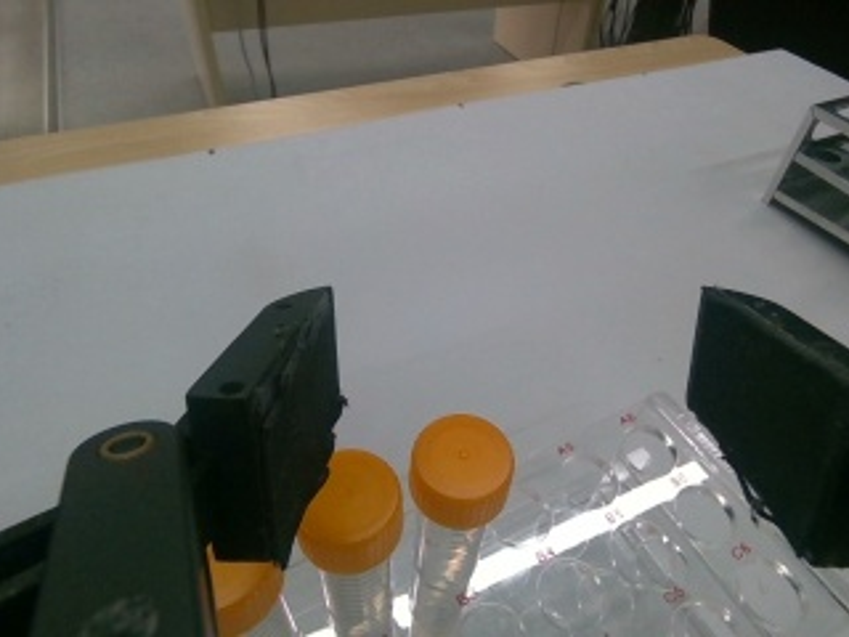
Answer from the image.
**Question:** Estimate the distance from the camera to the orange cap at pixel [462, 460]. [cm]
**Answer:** 11 cm

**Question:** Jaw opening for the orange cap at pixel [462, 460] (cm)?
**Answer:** 2 cm

